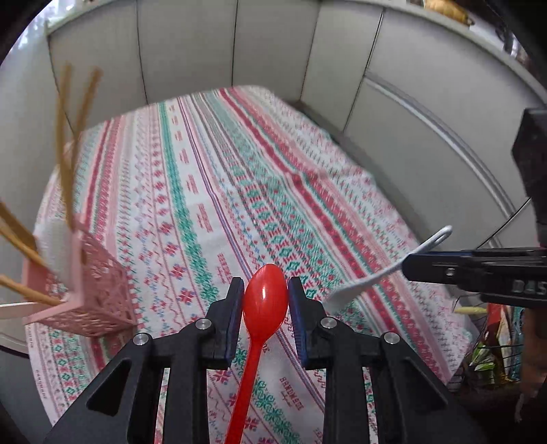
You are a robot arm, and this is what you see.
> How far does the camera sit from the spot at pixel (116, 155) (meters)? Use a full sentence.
From the viewpoint of this photo, the spot at pixel (116, 155) is 0.300 m away.
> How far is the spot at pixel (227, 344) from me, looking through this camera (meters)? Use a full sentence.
The range from the camera to the spot at pixel (227, 344) is 0.071 m.
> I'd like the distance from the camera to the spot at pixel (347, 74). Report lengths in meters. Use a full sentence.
Looking through the camera, the spot at pixel (347, 74) is about 0.667 m away.
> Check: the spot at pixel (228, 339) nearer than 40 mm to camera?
no
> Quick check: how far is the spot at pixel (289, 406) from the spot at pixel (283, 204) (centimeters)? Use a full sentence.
The actual distance between the spot at pixel (289, 406) and the spot at pixel (283, 204) is close to 23.4 cm.
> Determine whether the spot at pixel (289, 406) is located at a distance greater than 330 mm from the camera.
no
